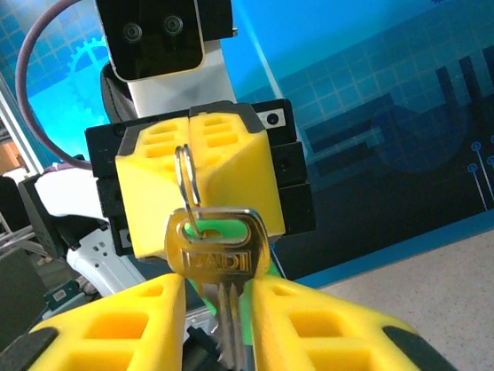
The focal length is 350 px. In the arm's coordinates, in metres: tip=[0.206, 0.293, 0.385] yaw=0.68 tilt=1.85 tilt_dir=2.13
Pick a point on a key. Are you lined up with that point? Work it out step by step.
Key: pixel (221, 264)
Spot straight below the gripper: (216, 290)
Gap right in the image ≈ 0.005 m
Gap up in the image ≈ -0.009 m (as if seen from straight overhead; perspective puts the point's pixel above the landing spot)
Image right, in the arm's axes = (cos(yaw), sin(yaw)) = (cos(0.68), sin(0.68)) = (0.778, 0.629)
Image up, in the arm's axes = (-sin(yaw), cos(yaw)) = (-0.629, 0.778)
Move = gap right × image right + gap up × image up = 0.005 × (0.778, 0.629) + (-0.009) × (-0.629, 0.778) = (0.010, -0.004) m
Target = tip + move = (0.206, 0.293) + (0.010, -0.004) = (0.216, 0.289) m
Length of the move = √(0.010² + (-0.004)²) = 0.011 m
Lined up (within 0.02 m)? 0.011 < 0.02, so yes
